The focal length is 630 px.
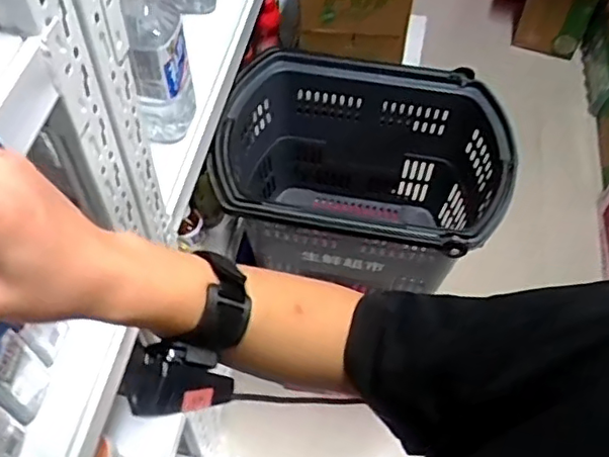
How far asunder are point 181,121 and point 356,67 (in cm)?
44.1

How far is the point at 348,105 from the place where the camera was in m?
1.212

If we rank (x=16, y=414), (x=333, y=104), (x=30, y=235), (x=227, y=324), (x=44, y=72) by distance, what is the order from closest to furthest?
1. (x=30, y=235)
2. (x=227, y=324)
3. (x=44, y=72)
4. (x=16, y=414)
5. (x=333, y=104)

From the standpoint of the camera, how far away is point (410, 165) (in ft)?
4.239

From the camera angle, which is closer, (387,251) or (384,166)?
(387,251)

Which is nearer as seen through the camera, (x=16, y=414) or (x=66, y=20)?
(x=66, y=20)

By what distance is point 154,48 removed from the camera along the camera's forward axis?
0.703 metres

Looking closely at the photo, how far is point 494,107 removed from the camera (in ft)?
3.543

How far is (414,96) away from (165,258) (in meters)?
0.884

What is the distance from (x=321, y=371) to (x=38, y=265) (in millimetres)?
213

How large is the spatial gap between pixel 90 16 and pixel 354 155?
863 mm

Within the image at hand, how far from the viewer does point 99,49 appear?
0.497 m

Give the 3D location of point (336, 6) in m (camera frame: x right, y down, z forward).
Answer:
(0.057, -0.395, 1.116)

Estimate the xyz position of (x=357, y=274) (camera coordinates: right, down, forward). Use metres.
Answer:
(0.099, 0.085, 1.165)

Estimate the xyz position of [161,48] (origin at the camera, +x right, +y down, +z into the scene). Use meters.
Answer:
(-0.161, -0.203, 0.706)

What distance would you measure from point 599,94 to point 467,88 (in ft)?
4.477

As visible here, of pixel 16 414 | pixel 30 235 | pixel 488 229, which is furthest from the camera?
pixel 488 229

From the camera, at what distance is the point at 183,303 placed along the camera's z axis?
351mm

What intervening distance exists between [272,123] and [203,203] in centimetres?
20.5

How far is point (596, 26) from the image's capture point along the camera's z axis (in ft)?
8.005

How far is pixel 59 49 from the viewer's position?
0.432m

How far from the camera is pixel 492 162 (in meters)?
1.112
